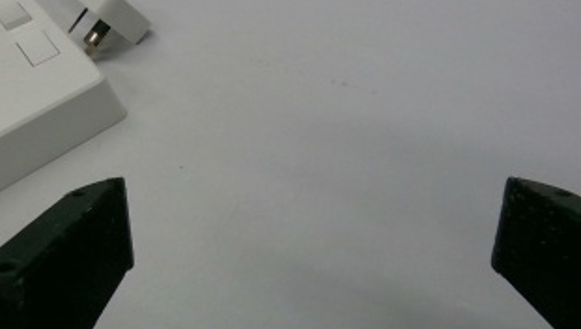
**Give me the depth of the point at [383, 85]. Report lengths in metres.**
0.19 m

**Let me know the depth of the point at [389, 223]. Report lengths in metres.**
0.15 m

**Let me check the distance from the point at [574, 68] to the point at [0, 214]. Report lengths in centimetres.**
26 cm

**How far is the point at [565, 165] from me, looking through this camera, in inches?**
6 in

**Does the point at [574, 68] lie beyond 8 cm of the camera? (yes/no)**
yes

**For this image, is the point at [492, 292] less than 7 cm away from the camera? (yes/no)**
no

